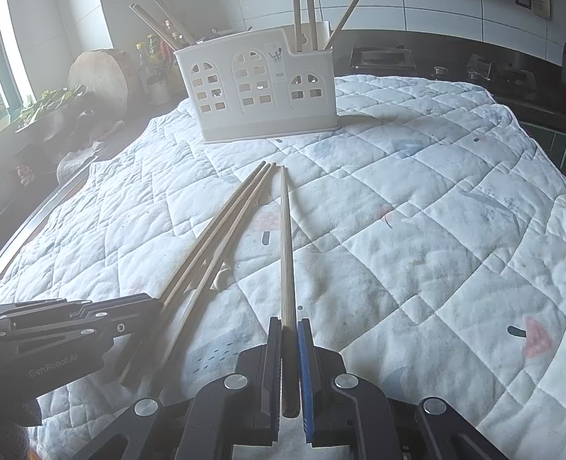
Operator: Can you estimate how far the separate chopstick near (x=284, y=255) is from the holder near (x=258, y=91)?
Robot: 242 millimeters
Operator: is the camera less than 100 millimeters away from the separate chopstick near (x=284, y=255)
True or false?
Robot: false
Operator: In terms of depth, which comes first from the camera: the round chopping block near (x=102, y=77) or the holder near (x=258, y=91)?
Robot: the holder
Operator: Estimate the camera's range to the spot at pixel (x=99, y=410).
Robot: 124 millimeters
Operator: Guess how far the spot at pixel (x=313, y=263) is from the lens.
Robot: 189 millimeters
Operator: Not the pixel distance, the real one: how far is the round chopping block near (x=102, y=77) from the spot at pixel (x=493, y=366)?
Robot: 1054 millimeters
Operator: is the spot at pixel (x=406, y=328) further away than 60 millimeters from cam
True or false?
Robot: true
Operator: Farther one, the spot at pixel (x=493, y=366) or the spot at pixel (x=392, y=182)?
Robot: the spot at pixel (x=392, y=182)
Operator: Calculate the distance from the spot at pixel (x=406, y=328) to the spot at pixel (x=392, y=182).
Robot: 147 millimeters
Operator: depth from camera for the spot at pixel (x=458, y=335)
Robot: 129 millimeters
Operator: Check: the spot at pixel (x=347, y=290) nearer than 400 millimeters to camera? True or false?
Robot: true
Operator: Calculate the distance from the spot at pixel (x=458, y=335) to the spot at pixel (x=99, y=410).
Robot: 218 millimeters
